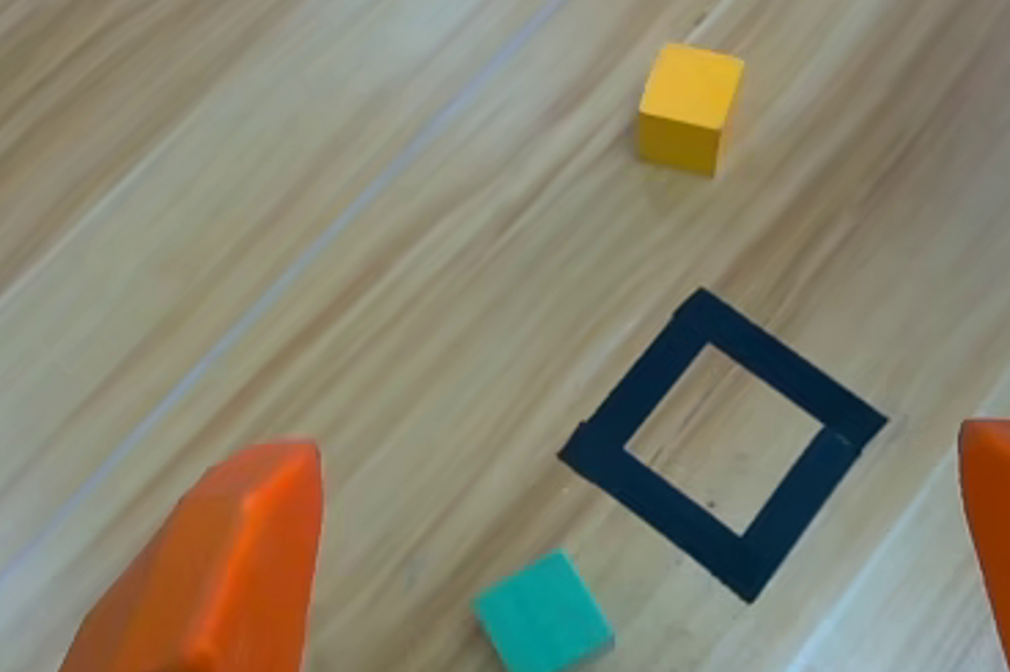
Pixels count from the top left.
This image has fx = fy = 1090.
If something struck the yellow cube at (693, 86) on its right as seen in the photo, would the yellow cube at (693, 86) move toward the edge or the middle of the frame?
The middle.
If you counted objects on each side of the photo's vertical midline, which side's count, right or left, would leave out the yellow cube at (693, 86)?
Left.
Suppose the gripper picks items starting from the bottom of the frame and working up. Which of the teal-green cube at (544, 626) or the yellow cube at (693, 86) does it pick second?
The yellow cube.
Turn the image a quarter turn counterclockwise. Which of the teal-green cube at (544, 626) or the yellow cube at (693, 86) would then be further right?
The teal-green cube.
